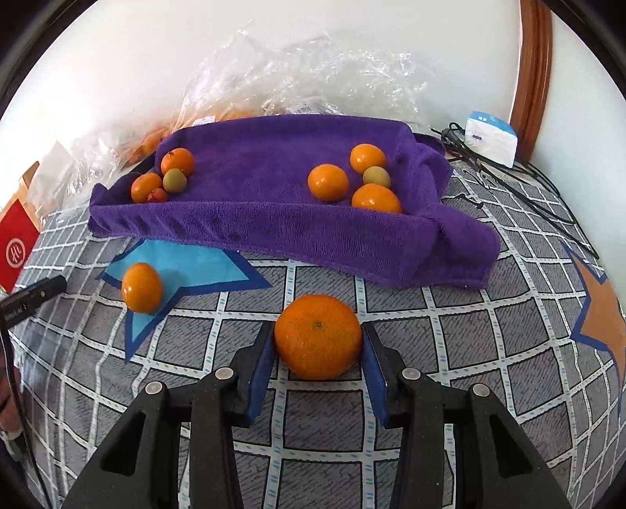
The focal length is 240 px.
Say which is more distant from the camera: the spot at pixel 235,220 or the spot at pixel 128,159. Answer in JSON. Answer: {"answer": "spot at pixel 128,159"}
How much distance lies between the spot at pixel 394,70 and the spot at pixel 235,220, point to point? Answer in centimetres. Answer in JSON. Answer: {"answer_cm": 31.6}
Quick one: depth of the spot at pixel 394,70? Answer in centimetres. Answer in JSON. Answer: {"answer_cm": 24.7}
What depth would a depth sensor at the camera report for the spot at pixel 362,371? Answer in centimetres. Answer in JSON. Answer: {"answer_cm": 11.1}
